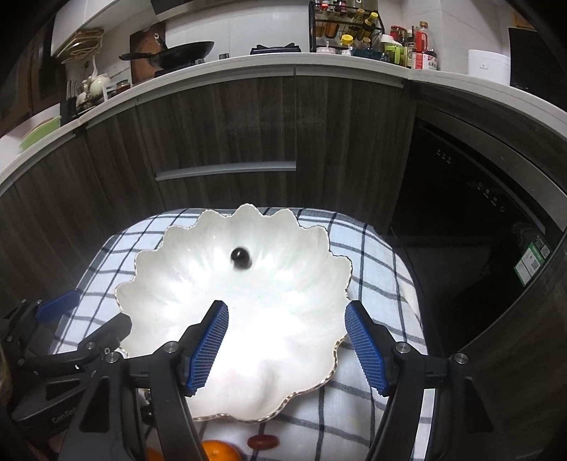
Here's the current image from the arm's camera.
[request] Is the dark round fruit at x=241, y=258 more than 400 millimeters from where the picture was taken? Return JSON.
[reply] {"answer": false}
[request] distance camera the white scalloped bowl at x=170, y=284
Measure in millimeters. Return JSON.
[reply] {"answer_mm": 277}
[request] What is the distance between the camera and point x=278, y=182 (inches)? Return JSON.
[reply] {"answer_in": 30.9}
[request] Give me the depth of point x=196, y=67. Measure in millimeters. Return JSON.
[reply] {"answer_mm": 463}
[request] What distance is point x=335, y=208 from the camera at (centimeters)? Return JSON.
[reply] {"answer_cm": 85.7}
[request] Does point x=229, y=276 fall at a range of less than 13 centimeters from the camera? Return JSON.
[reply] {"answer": false}
